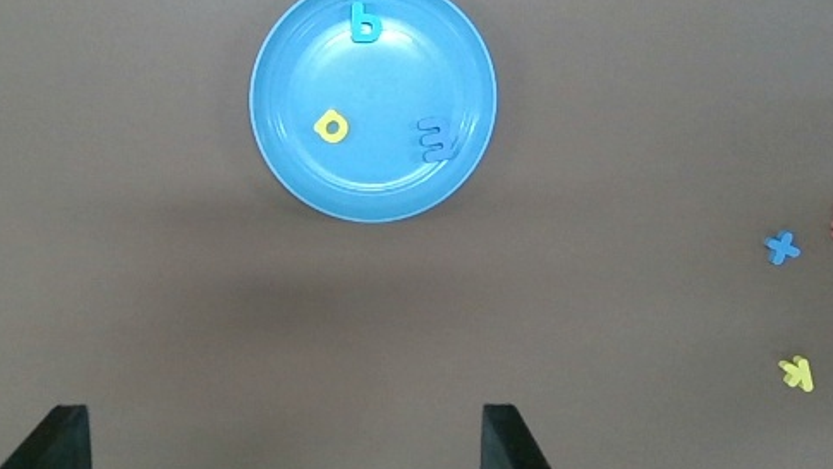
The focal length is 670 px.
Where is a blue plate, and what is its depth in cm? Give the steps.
Position in the image: (371, 93)
Edge pixels: (249, 98), (495, 98)
Span in the image = 495 - 249 = 246 px
Actual span ~ 19.5 cm
Depth = focal length * actual span / span in the image = 670 * 19.5 / 246 = 53.1 cm
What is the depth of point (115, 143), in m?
0.560
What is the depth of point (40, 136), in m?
0.558
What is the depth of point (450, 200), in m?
0.569
